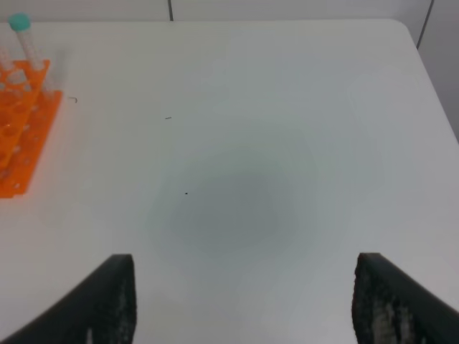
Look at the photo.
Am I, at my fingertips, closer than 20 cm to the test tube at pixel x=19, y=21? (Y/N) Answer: N
